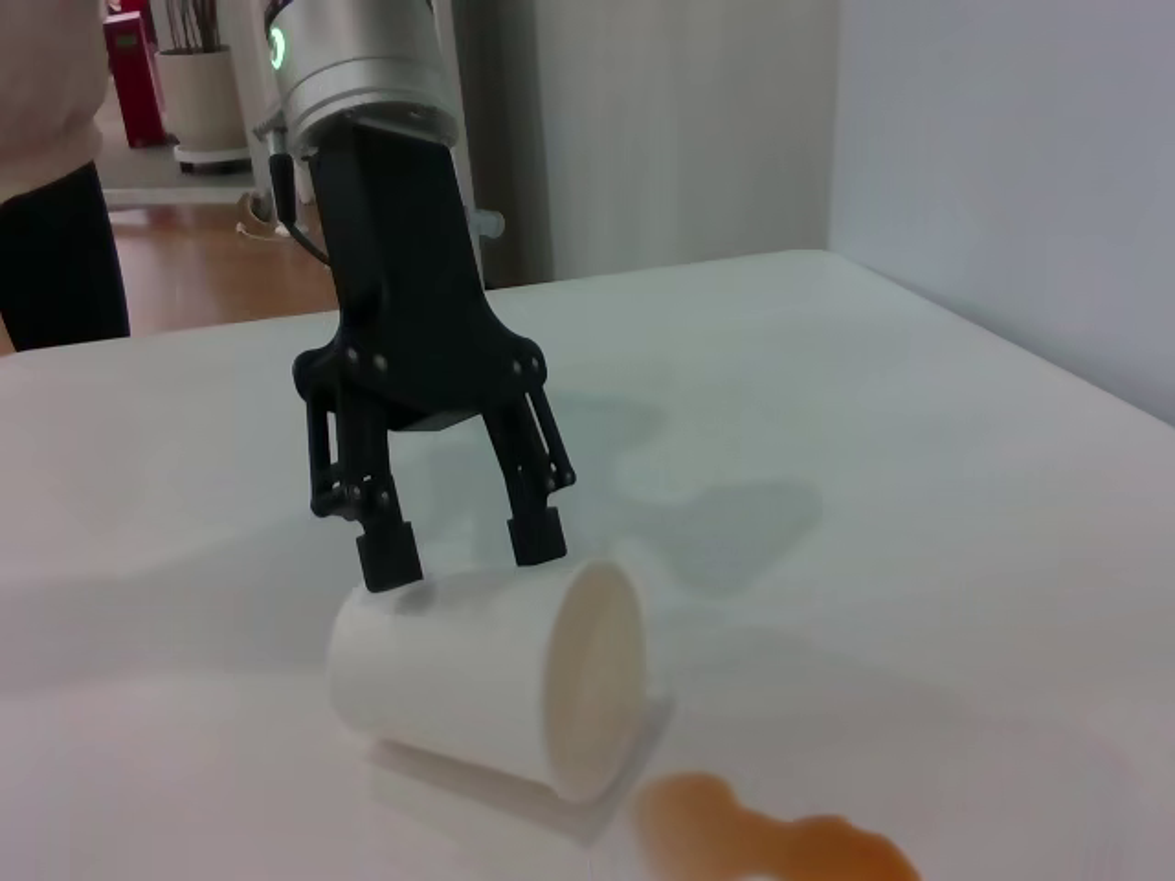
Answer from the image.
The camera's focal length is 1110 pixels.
A gripper closing on the paper cup needs an opening of about 5.5 centimetres.
Tip to tip, the paper cup measures about 9.9 centimetres.
The paper cup appears at a camera distance of 30.6 centimetres.
